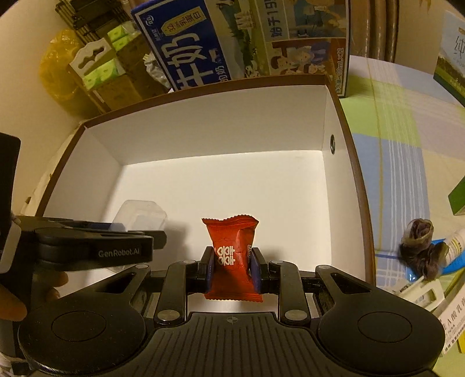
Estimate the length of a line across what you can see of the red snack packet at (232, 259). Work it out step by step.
Real size ~ 5.3 cm
Endpoints: (231, 217), (233, 299)
Size in pixels = sqrt((233 - 231)**2 + (299 - 217)**2) = 82 px
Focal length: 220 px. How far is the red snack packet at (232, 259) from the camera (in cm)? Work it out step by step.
Distance from the camera = focal length * real size / size in pixels = 220 * 5.3 / 82 = 14.2 cm
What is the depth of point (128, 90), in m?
0.896
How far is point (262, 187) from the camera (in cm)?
26.4
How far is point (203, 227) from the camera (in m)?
0.258
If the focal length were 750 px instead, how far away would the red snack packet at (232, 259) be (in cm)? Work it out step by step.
Distance from the camera = focal length * real size / size in pixels = 750 * 5.3 / 82 = 48.5 cm
